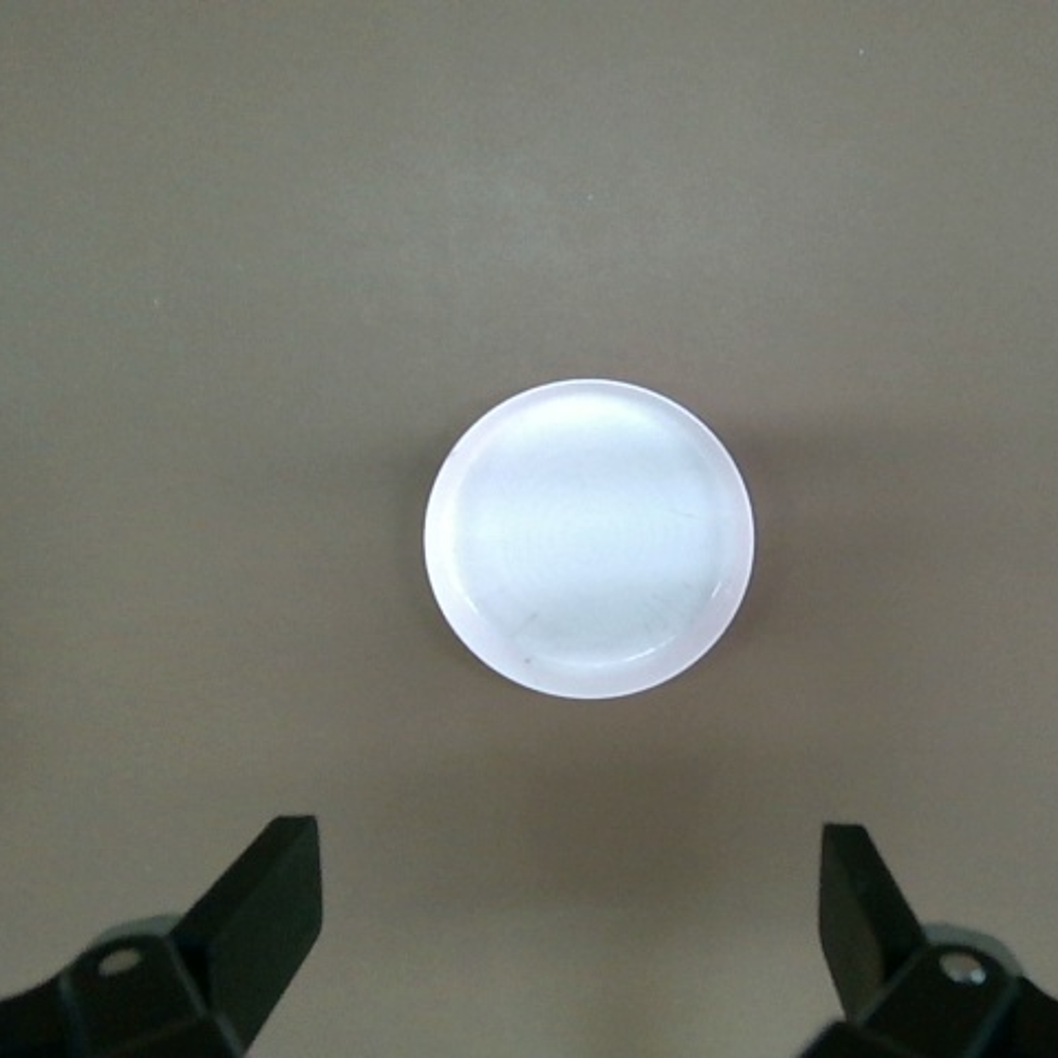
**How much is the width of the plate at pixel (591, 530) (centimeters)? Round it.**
It's about 19cm across.

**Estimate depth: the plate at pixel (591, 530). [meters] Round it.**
0.50m from the camera.

